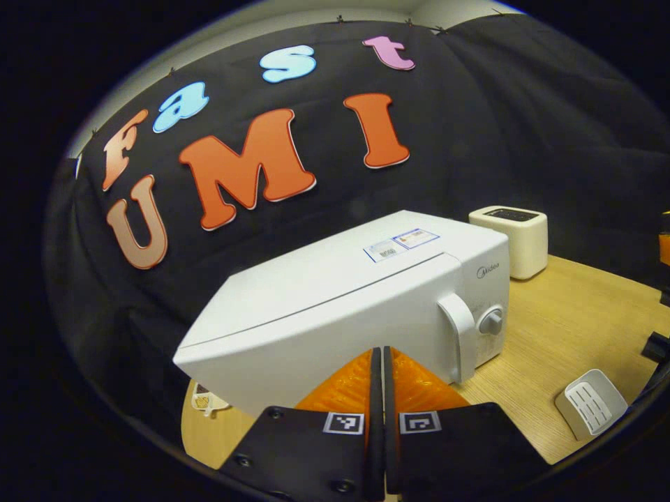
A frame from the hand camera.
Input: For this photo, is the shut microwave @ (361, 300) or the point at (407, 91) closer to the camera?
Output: The shut microwave @ (361, 300) sits closer.
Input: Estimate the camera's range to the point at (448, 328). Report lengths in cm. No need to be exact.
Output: I'd estimate 18 cm.
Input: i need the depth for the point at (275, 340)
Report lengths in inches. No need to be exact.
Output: The camera is 6 in from the point at (275, 340).
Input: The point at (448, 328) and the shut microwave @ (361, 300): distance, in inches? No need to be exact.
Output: Estimated: 4 in.
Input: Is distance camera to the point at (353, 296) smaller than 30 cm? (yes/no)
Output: yes
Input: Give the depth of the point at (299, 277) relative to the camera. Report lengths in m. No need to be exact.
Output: The point at (299, 277) sits about 0.26 m away.
